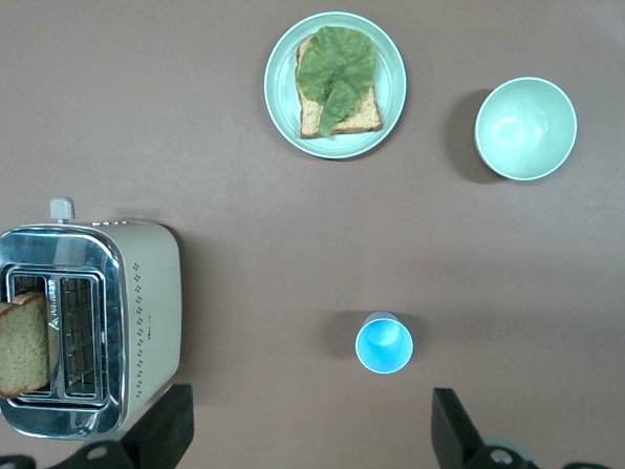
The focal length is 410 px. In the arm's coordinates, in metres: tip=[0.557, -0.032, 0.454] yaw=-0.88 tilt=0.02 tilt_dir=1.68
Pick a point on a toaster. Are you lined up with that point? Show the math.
Toaster: pixel (108, 278)
Where the gripper would land: (338, 274)
Error right in the image ≈ -0.249 m
Error up in the image ≈ 0.020 m
Image right, in the arm's axes = (cos(yaw), sin(yaw)) = (cos(-0.88), sin(-0.88)) = (0.637, -0.771)
Image up, in the arm's axes = (-sin(yaw), cos(yaw)) = (0.771, 0.637)
Move = error right · image right + error up · image up = -0.249 · (0.637, -0.771) + 0.020 · (0.771, 0.637) = (-0.143, 0.205) m
Goal = tip + move = (0.557, -0.032) + (-0.143, 0.205) = (0.414, 0.173) m
Length of the move = √((-0.143)² + 0.205²) = 0.250 m
Lined up (within 0.02 m)? 0.250 ≥ 0.02, so no
